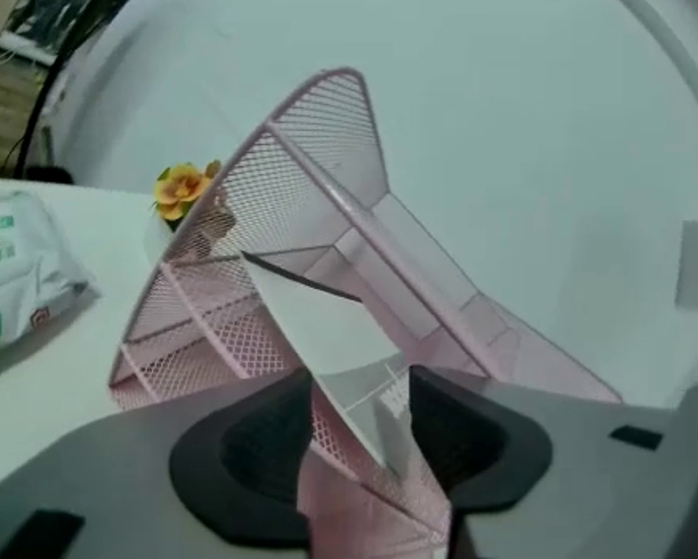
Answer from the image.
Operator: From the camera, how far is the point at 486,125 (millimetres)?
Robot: 354
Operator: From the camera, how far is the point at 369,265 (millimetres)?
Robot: 385
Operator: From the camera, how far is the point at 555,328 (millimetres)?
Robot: 396
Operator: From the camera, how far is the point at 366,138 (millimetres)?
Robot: 152
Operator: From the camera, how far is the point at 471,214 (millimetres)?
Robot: 392
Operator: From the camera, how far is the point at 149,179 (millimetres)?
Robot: 512
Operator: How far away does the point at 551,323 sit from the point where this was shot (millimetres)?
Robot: 396
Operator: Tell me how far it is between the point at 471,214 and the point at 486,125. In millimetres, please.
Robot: 177
